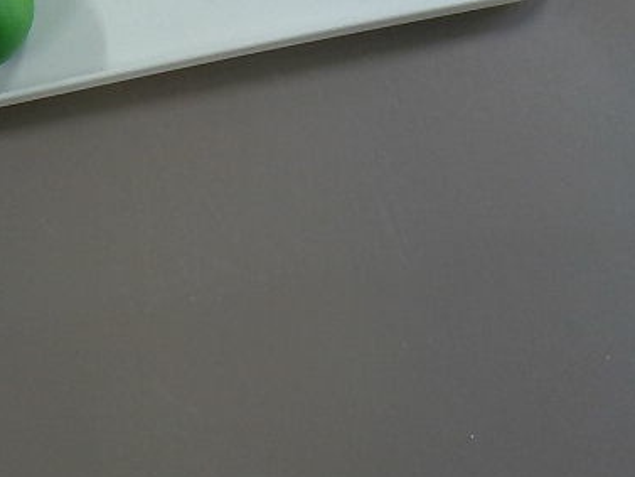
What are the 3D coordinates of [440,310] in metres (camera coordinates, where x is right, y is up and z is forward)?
(0.049, -0.029, 0.318)

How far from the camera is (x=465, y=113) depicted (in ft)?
1.13

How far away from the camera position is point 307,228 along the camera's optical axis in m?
0.33

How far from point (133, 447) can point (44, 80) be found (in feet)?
0.54

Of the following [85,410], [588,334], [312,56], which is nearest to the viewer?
[85,410]

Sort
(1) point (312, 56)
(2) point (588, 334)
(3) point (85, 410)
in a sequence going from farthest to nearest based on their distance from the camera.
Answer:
(1) point (312, 56) > (2) point (588, 334) > (3) point (85, 410)

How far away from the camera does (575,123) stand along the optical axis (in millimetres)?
347

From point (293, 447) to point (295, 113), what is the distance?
141 mm

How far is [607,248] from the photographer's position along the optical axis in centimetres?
33.0

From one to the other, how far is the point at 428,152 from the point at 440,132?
0.01 meters

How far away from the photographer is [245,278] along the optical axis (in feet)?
1.04

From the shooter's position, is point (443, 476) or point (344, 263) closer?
point (443, 476)

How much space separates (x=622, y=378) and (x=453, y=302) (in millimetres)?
69

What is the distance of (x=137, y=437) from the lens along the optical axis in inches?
11.62

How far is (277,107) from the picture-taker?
342 millimetres

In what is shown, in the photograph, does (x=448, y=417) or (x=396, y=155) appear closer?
(x=448, y=417)

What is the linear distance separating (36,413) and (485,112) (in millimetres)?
224

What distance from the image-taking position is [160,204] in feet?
1.07

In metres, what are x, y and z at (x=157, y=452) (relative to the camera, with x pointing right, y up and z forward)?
(-0.061, -0.082, 0.294)

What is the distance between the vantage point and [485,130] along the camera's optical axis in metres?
0.34

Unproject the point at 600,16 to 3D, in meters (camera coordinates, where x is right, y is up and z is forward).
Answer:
(0.124, 0.098, 0.364)

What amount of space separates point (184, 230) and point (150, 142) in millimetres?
43

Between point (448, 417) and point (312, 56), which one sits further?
point (312, 56)
